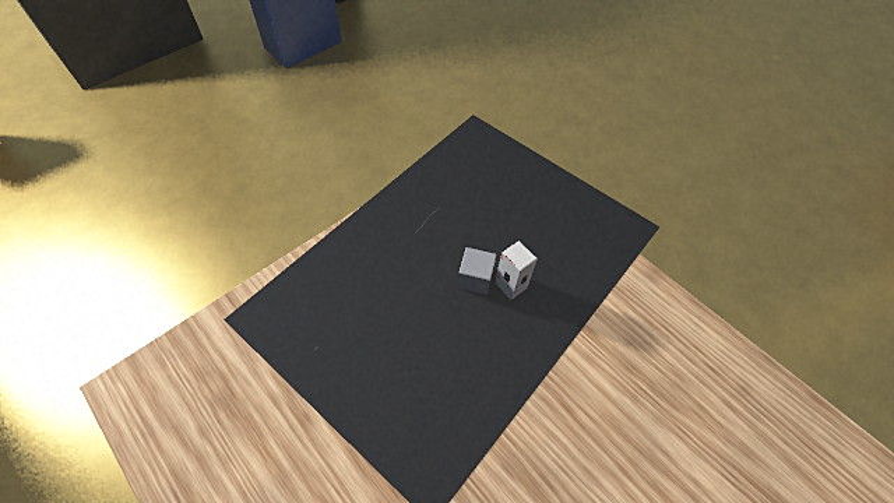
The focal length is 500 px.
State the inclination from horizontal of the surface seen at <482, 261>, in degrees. About 0 deg.
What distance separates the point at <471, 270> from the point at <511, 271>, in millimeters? About 41mm.
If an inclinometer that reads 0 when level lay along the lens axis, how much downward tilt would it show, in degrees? About 57 deg.
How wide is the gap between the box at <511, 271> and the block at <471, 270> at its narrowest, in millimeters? About 5mm.
